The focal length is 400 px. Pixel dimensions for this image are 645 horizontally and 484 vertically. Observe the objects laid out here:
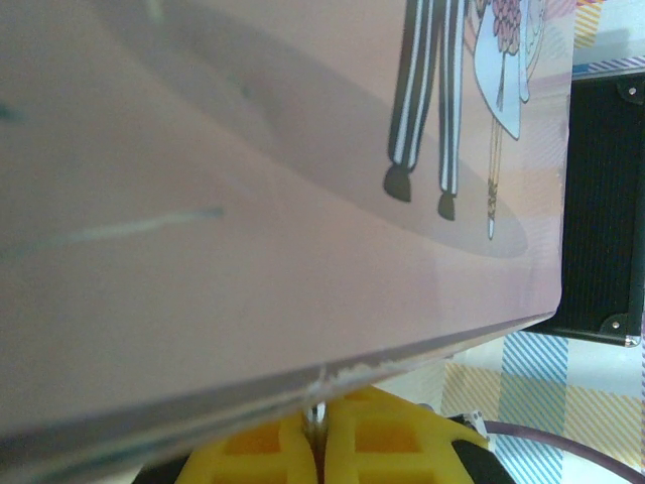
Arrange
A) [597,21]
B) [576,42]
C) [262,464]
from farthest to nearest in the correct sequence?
1. [576,42]
2. [597,21]
3. [262,464]

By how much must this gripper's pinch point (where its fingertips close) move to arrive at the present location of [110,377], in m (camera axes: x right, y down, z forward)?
(-0.019, -0.023, -0.058)

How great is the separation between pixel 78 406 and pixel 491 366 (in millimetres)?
687

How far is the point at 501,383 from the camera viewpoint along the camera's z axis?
613mm

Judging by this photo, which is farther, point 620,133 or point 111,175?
point 620,133

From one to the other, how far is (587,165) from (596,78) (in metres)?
0.100

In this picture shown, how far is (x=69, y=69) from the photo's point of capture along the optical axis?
0.033 meters

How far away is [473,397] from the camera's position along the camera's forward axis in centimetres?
62.6

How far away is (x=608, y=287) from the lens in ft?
1.402

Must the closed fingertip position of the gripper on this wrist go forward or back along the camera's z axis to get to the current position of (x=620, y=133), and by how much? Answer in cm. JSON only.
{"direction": "forward", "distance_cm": 32.8}

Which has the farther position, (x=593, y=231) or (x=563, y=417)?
(x=563, y=417)

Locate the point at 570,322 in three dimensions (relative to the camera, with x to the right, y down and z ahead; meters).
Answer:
(0.289, 0.090, 0.445)

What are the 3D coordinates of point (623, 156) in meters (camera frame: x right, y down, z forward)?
(0.329, -0.093, 0.420)

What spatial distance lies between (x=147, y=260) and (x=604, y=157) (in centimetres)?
52.1

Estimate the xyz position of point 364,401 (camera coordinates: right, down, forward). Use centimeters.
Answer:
(0.9, 3.0, 7.4)

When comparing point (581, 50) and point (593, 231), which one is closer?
point (593, 231)

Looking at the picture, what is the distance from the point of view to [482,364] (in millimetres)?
632

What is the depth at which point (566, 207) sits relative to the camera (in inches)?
17.56

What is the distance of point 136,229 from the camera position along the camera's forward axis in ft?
0.118

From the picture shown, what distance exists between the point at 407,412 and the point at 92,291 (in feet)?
0.187

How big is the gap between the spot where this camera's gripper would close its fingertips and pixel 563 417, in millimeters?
633

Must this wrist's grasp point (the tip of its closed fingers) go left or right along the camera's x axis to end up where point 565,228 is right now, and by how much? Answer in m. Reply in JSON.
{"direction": "right", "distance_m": 0.283}

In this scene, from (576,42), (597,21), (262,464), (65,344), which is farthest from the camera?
(576,42)

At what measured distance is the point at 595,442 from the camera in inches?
21.53

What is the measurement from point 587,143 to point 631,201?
0.252 ft

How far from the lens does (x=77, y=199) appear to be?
0.033 meters
